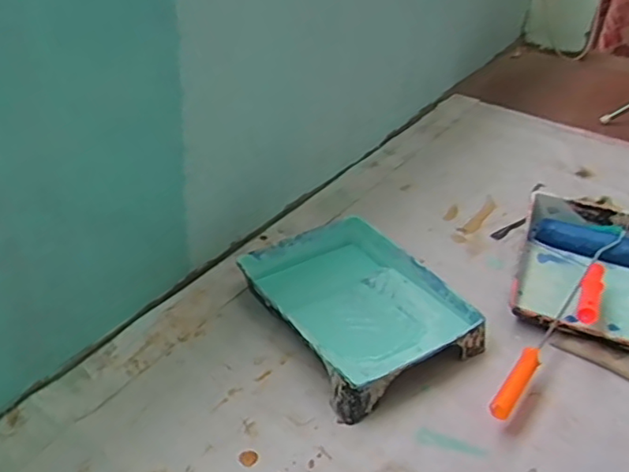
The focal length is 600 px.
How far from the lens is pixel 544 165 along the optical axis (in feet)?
4.545

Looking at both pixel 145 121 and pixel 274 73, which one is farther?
pixel 274 73

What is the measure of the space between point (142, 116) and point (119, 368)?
37.2cm

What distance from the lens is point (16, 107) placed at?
683 millimetres

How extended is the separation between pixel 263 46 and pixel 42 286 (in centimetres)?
56.8

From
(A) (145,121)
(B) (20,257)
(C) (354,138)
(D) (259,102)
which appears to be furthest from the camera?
(C) (354,138)

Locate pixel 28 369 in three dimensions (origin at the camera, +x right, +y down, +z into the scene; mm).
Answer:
(-394, 184, 814)

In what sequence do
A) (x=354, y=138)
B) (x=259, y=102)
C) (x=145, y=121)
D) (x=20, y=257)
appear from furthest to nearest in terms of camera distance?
(x=354, y=138)
(x=259, y=102)
(x=145, y=121)
(x=20, y=257)

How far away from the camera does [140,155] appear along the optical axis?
0.842m

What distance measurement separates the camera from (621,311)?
1003 mm

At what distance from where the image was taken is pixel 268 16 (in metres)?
1.067

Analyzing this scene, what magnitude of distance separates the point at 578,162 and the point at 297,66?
0.706 meters

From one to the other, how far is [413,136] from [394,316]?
0.655m

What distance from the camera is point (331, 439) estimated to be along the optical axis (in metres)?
0.804

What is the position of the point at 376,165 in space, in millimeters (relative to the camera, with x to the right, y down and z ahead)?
(138, -157, 1337)

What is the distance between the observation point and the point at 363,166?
4.412 ft

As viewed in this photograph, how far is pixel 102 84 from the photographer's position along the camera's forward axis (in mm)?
759

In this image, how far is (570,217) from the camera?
3.748 feet

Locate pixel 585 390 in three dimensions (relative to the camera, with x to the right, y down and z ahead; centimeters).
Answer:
(39.8, 22.7, 89.4)

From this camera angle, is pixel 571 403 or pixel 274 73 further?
pixel 274 73

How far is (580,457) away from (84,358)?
0.715 m

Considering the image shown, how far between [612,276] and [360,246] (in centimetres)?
43.3
